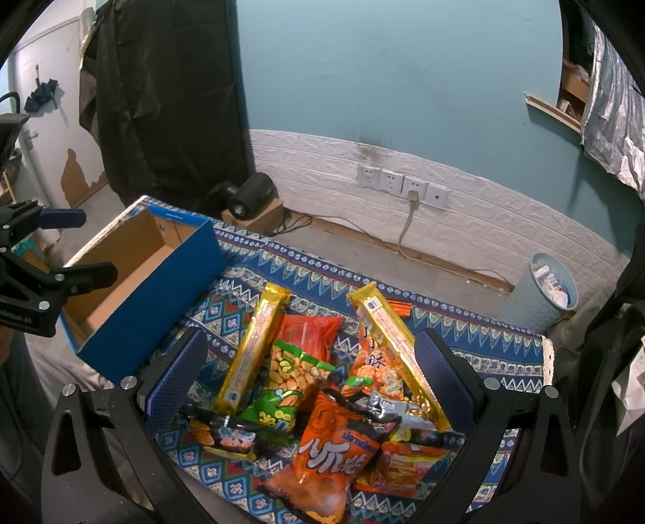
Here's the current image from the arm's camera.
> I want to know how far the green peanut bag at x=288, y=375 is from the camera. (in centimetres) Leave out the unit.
25.0
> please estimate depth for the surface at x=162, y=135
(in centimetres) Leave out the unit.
63.2
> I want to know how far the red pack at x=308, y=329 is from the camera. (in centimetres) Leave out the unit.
33.8
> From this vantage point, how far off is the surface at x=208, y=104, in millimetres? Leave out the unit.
719
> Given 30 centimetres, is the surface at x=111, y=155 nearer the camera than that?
Nope
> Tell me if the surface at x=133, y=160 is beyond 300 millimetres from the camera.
Yep
